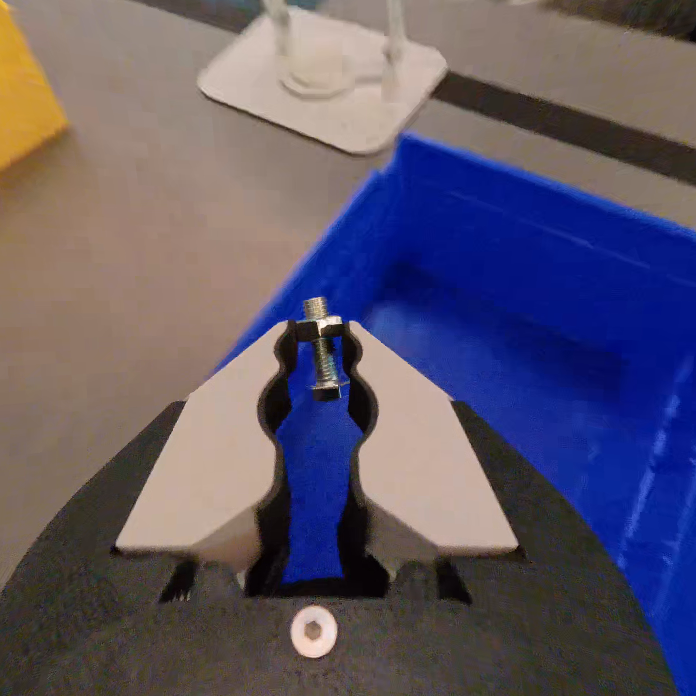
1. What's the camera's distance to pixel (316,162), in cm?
37.2 cm.
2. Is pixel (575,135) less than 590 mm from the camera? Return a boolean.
True
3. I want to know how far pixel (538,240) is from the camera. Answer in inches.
9.8 in.
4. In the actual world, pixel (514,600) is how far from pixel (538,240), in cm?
23.4 cm.
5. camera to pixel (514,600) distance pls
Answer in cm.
5.7 cm.
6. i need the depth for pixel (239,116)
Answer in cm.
40.0 cm.
